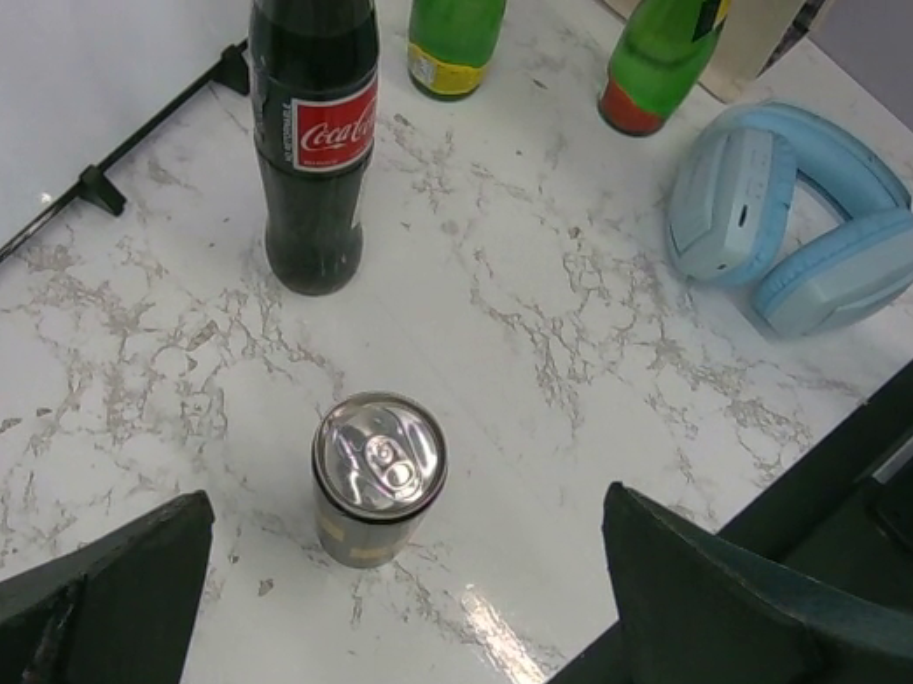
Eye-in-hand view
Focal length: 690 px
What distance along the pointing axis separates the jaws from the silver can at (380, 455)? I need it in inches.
3.4 inches
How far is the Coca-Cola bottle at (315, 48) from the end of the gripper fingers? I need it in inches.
9.3 inches
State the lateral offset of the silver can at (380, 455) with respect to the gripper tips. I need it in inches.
Left by 0.4 inches
